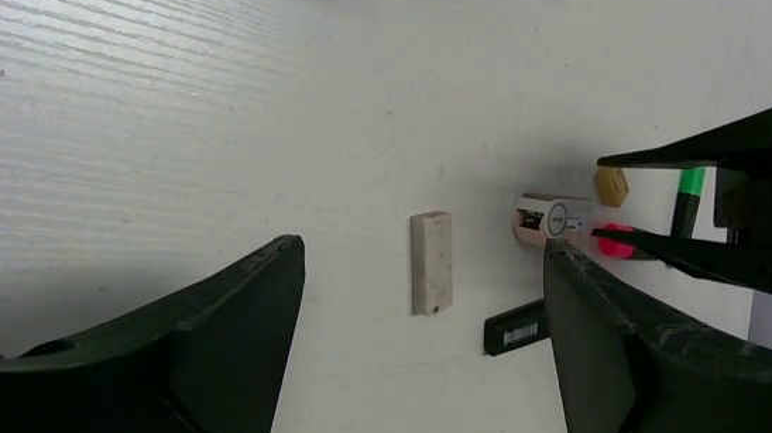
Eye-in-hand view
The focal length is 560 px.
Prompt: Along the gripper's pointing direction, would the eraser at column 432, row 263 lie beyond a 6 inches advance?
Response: No.

